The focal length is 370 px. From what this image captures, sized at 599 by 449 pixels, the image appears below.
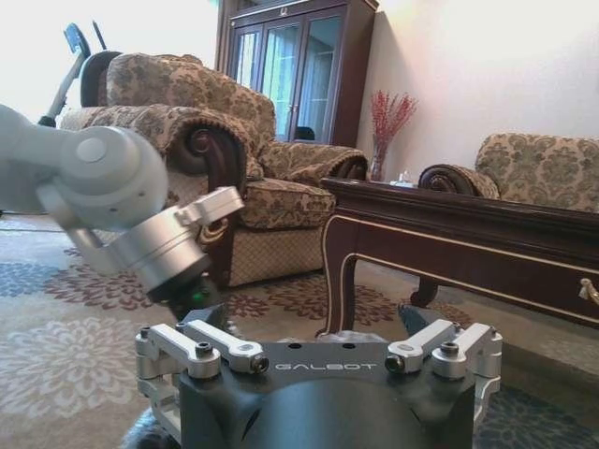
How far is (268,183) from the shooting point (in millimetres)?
1451

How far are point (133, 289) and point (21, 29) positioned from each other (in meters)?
2.684

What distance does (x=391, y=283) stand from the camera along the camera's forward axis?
191.6 centimetres

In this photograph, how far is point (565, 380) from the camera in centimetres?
110.5

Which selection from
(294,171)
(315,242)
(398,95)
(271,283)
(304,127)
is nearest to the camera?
(271,283)

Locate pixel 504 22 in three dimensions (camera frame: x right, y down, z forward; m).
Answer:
(1.522, -1.484, 2.638)

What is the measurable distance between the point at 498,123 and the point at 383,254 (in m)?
2.281

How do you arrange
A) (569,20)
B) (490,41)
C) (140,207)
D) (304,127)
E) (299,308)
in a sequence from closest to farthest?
(140,207) < (299,308) < (569,20) < (490,41) < (304,127)

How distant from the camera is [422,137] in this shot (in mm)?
3022

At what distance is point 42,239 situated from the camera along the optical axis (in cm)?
181.8

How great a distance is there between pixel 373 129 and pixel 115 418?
2914 millimetres

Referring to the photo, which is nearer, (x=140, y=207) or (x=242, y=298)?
(x=140, y=207)

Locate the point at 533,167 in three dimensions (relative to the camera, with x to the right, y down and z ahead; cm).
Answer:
(149.4, -36.7, 226.7)

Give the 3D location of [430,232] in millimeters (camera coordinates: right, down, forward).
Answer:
(323, 14, 874)

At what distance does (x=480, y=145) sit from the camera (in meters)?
2.747

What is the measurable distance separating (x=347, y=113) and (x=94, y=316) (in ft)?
8.908

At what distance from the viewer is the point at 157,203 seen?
0.344 meters

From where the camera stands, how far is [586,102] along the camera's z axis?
2.344 metres

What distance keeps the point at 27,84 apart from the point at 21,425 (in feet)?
10.219

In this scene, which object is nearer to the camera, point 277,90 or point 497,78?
point 497,78

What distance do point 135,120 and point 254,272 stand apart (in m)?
0.715

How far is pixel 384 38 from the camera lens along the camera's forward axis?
3238 millimetres

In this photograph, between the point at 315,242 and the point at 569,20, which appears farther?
the point at 569,20
